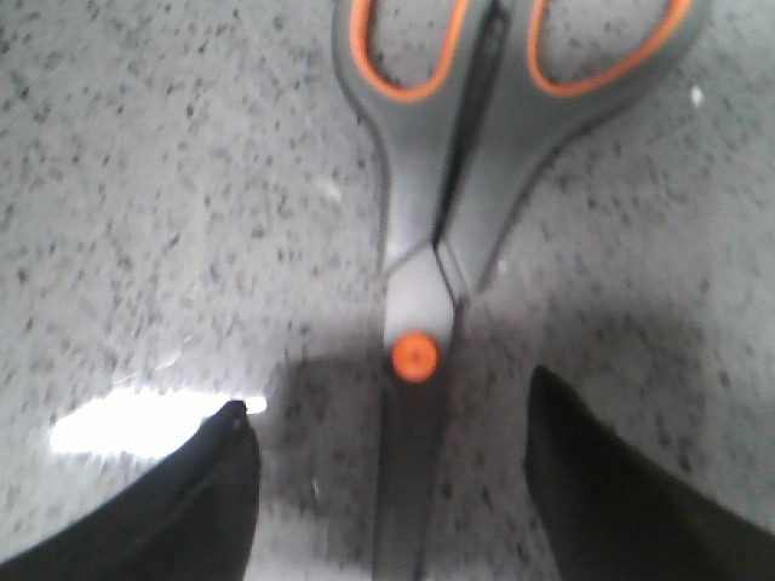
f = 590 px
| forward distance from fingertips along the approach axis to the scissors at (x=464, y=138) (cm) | 3.8 |
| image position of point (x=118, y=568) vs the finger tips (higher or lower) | lower |
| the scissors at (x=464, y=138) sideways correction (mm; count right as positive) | 15 |
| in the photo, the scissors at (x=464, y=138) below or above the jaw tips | above |
